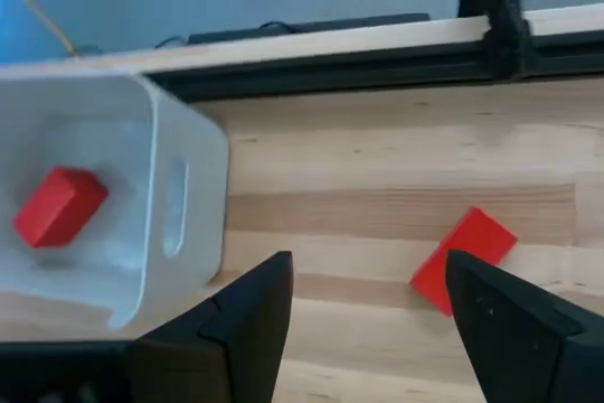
<question>Where along the depth axis is the crimson block seen at column 59, row 206, counting from the camera (millimetres)?</question>
<answer>270</answer>
<question>Length of the crimson block seen at column 59, row 206 (millimetres)?</question>
<answer>69</answer>
